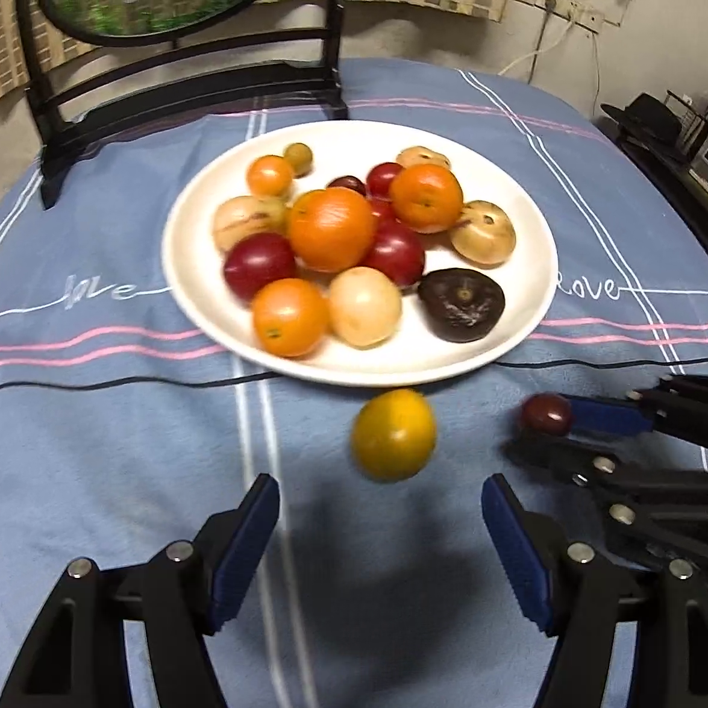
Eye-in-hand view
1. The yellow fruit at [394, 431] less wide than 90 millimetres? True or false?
true
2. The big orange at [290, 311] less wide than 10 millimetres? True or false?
false
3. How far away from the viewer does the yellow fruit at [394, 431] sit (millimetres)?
154 millimetres
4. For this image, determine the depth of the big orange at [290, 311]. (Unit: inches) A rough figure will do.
6 inches
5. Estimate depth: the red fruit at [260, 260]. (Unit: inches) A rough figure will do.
7 inches
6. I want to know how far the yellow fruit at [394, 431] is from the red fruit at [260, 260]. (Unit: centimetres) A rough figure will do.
11 centimetres
